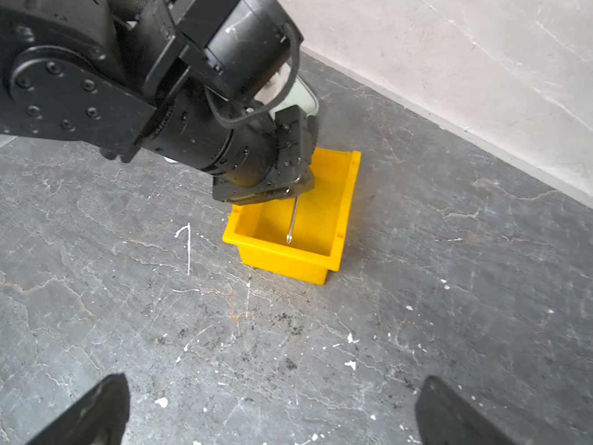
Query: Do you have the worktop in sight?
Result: yes
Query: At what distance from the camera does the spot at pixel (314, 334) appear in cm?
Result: Estimated at 34cm.
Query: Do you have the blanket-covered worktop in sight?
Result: no
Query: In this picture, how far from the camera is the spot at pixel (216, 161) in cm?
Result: It's 20cm away.
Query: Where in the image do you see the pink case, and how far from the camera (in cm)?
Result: I can't find the pink case in this picture.
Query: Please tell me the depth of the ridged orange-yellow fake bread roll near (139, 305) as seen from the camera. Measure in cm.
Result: I'd need a view that shows the ridged orange-yellow fake bread roll, and this one doesn't.
